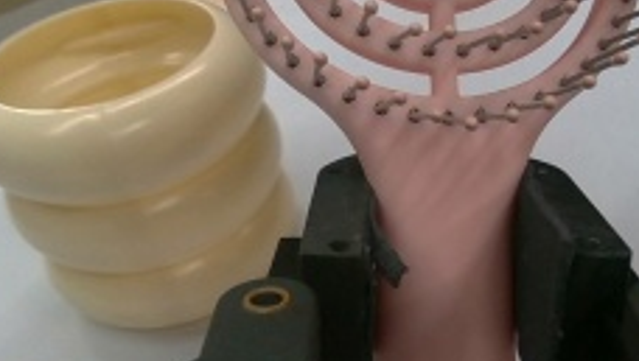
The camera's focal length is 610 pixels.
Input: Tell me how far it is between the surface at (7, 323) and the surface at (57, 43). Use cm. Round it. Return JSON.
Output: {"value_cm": 12}
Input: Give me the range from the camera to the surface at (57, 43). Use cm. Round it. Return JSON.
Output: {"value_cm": 24}
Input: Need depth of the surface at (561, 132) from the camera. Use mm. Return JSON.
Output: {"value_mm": 304}
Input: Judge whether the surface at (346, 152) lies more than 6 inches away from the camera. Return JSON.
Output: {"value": true}
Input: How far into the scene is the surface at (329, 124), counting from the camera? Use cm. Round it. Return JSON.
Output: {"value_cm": 34}
